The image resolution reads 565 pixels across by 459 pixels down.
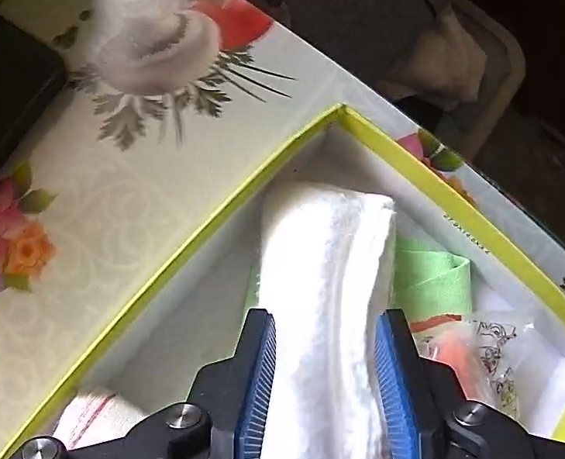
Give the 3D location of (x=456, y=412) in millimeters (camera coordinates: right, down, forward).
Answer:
(31, 34, 79)

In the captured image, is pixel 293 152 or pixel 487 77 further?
pixel 487 77

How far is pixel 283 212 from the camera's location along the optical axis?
0.537 ft

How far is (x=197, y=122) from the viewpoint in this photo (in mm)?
196

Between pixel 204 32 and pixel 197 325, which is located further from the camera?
pixel 204 32

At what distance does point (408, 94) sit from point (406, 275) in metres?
0.401

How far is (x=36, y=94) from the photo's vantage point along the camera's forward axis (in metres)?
0.181

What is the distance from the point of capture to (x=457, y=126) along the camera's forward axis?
0.565m

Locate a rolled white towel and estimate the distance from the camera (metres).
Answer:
[332,271], 0.154 metres

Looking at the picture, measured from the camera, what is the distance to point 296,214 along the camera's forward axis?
0.162m

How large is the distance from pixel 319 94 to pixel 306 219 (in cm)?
6.7

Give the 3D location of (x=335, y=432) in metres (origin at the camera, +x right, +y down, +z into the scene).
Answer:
(0.015, 0.061, 0.133)

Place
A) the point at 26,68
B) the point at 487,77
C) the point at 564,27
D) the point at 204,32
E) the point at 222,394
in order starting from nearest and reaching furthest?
the point at 222,394 < the point at 26,68 < the point at 204,32 < the point at 487,77 < the point at 564,27

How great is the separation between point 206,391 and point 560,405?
15.2cm

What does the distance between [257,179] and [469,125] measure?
0.502 meters

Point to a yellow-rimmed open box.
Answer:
(200, 226)

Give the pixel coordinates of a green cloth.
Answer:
[428,284]

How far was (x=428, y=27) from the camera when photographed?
0.482 metres

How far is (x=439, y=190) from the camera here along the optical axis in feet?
0.542

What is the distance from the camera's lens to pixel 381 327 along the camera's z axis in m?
0.116
